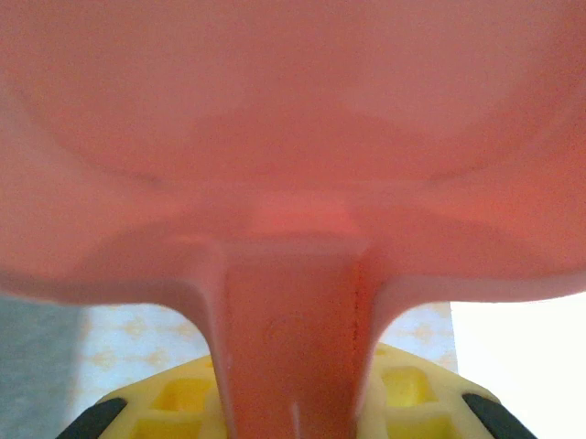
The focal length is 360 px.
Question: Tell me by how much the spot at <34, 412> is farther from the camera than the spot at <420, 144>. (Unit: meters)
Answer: 0.549 metres

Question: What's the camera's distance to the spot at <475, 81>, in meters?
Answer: 0.070 metres

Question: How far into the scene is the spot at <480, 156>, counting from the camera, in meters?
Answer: 0.074 metres

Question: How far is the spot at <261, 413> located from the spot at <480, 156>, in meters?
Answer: 0.066 metres

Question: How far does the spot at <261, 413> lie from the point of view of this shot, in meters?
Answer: 0.065 metres

